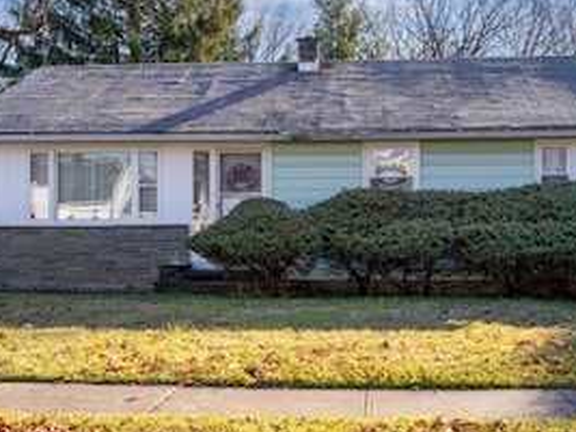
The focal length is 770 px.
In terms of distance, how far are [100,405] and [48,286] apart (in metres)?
9.48

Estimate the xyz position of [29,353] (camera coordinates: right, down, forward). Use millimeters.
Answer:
(-2649, 1401, 7873)

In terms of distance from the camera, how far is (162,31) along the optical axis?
84.8ft

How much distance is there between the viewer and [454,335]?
8605 millimetres

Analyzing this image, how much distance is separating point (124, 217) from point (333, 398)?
9.80 meters

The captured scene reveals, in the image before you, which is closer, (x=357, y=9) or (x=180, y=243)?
(x=180, y=243)

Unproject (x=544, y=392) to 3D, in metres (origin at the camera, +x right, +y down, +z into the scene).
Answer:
(2.16, 1.48, 6.43)

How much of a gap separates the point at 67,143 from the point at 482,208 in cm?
809

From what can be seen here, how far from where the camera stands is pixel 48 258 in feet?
49.6

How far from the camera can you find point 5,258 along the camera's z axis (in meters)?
15.2

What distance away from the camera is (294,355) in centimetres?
760

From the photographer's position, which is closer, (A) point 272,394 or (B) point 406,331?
(A) point 272,394

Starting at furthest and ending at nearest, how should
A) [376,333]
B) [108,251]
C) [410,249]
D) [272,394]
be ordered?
[108,251]
[410,249]
[376,333]
[272,394]

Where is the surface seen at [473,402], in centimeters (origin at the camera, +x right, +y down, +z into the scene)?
(148, 148, 609)

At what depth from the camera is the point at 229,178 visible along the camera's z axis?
50.8 feet

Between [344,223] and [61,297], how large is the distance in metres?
4.96

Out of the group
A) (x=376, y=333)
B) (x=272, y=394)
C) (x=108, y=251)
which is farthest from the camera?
(x=108, y=251)

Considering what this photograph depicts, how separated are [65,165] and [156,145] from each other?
1.90 metres

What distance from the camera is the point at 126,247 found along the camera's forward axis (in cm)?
1498

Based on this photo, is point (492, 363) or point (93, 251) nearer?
point (492, 363)

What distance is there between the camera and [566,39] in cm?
3162

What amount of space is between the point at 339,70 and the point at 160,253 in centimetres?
613

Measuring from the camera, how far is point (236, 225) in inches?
515
